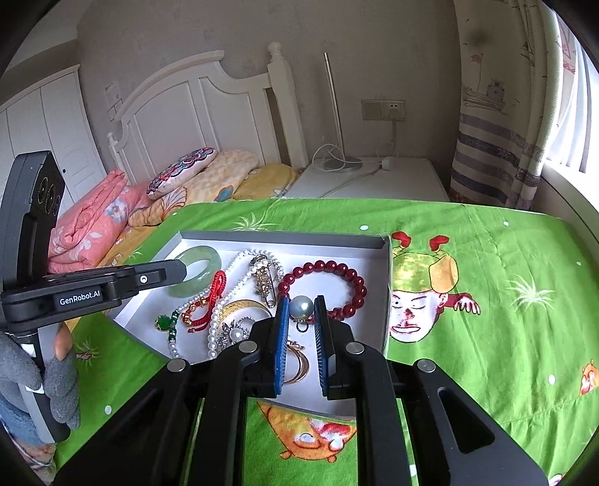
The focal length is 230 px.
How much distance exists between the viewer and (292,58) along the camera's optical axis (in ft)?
2.321

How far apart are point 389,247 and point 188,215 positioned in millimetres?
387

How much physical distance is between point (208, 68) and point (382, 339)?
3.907 feet

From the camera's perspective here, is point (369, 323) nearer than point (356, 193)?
Yes

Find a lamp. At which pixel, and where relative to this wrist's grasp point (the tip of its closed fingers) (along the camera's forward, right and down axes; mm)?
(336, 164), offset (724, 137, -360)

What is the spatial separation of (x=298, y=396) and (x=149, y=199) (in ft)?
3.783

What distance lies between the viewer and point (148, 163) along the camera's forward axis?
48.97 inches

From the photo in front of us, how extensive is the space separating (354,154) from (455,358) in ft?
3.028

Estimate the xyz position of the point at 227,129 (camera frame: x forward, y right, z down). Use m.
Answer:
(0.966, -0.353, -0.566)

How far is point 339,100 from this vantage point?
785mm

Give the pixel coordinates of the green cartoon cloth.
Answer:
[486, 299]

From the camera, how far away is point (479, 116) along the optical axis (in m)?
0.413

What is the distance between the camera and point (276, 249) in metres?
0.268

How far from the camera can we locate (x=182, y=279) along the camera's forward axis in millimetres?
171

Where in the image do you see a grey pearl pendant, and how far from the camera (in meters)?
(302,307), 0.124 meters

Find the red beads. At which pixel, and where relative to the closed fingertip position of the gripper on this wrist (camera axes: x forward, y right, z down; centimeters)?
(330,276), offset (10.1, 2.8, -0.7)

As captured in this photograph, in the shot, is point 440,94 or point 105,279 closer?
point 105,279

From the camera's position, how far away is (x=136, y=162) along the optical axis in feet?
4.193

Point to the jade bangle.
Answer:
(197,257)

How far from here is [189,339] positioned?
7.75 inches

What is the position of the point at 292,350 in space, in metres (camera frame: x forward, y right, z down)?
(0.173, -0.007, 0.083)

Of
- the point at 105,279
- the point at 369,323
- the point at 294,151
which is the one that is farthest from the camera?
the point at 294,151
